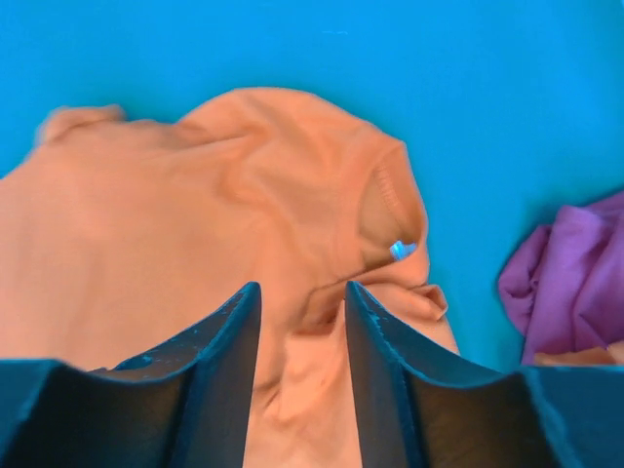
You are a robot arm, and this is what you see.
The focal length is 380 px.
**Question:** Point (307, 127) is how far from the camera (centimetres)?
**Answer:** Roughly 30.9 centimetres

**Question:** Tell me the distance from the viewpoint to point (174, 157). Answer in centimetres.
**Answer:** Roughly 30.9 centimetres

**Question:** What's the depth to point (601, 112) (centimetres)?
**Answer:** Roughly 33.1 centimetres

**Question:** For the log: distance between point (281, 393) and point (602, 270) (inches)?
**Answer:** Roughly 10.2 inches

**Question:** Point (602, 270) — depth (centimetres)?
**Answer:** Roughly 27.7 centimetres

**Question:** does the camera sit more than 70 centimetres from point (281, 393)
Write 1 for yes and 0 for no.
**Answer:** 0

